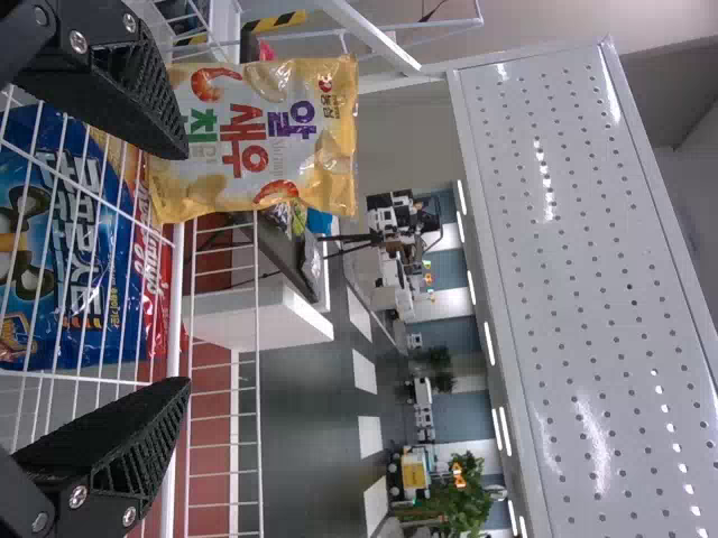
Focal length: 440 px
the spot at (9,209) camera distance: 0.420 m.
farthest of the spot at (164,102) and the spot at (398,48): The spot at (398,48).
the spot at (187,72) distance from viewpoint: 0.475 m.
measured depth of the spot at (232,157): 0.466 m.
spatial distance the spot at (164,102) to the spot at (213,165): 0.347 m.
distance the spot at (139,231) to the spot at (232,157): 0.127 m.
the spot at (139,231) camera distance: 0.467 m.
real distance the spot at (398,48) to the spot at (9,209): 0.433 m.
